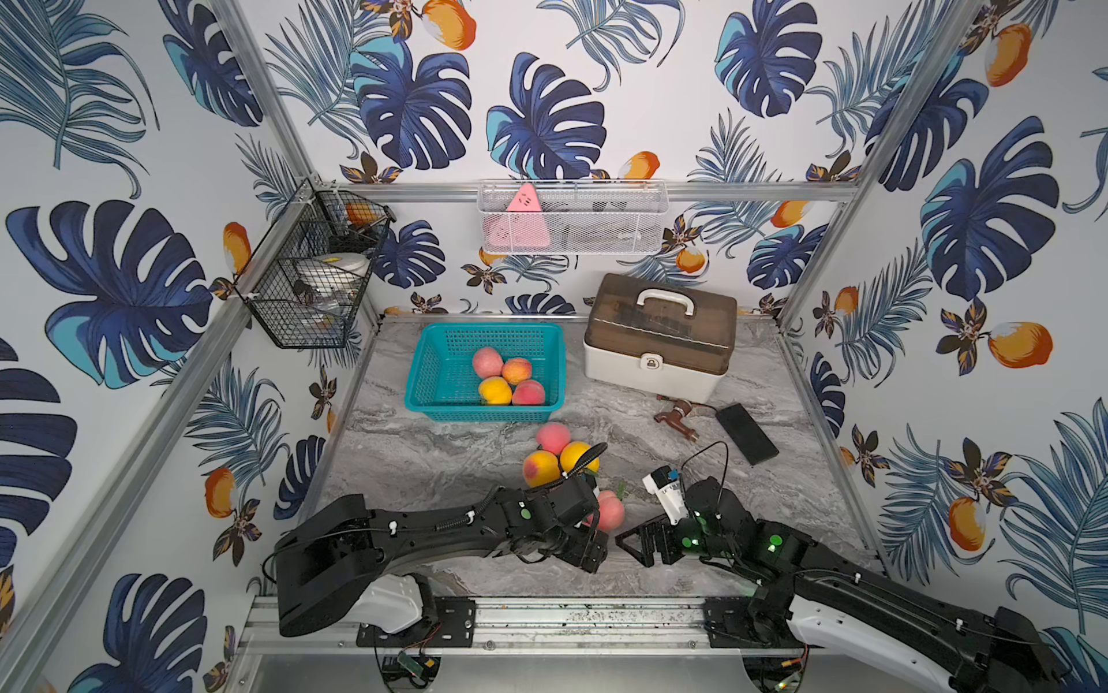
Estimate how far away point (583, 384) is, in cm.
109.7
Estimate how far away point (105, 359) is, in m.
0.518
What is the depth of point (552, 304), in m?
1.252
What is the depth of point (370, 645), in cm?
70.5
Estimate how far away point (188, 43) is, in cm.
64.9
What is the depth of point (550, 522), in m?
0.620
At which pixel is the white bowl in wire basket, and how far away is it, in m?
(330, 272), 0.811 m
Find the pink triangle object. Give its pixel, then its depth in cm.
(523, 224), 90.9 cm
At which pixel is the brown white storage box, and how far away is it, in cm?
(672, 338), 91.5 cm
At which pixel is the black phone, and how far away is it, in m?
(753, 441), 0.982 m
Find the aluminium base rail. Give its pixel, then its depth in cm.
(449, 625), 75.2 cm
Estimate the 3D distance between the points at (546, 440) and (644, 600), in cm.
35.4
